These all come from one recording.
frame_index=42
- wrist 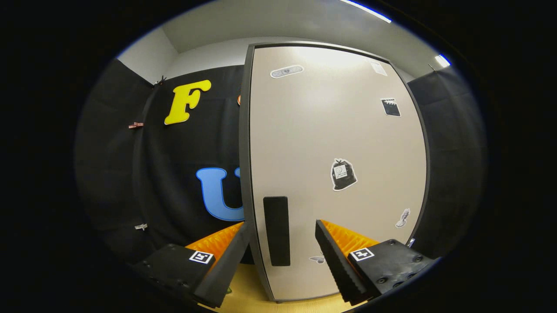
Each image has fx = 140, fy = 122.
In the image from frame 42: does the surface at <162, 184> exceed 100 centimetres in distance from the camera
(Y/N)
N

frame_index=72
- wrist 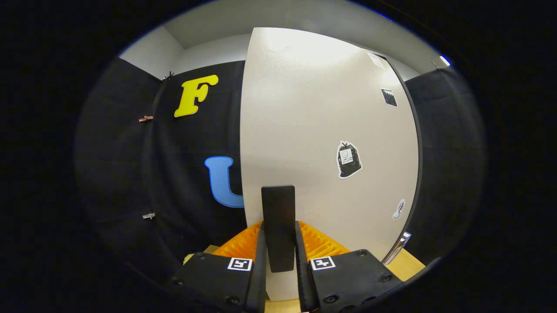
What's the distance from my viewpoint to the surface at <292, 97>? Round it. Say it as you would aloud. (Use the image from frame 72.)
Seventeen centimetres

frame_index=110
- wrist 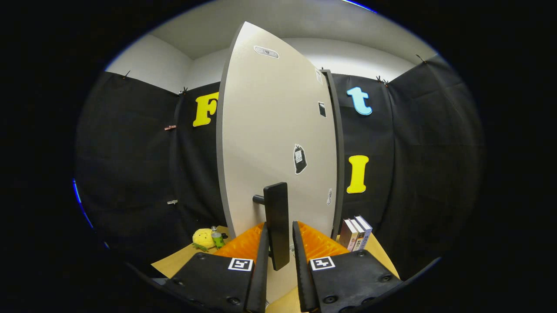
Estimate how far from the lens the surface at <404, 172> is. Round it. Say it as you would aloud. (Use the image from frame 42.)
Nineteen centimetres

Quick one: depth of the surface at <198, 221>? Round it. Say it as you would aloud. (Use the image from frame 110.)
Forty-six centimetres

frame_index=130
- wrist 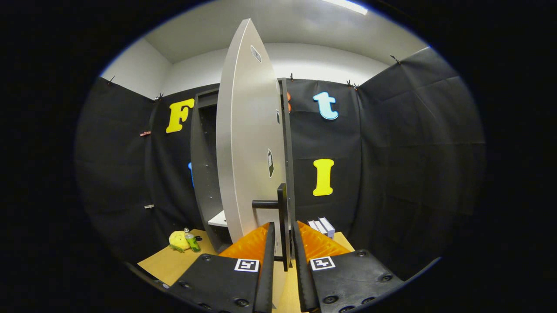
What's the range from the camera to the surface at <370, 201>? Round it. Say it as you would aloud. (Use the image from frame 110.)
Thirty-six centimetres

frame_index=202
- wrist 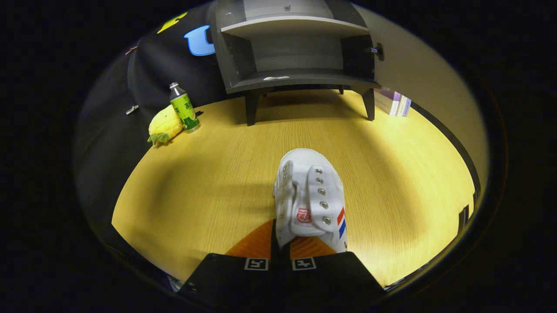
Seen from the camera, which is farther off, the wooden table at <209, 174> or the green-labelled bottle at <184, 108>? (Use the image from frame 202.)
The green-labelled bottle

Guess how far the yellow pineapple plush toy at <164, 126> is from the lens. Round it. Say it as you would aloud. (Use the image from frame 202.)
Thirty-three centimetres

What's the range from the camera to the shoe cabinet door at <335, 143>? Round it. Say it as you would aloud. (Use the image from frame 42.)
Twenty centimetres

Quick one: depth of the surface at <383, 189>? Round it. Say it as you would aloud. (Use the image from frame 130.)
Thirty-two centimetres

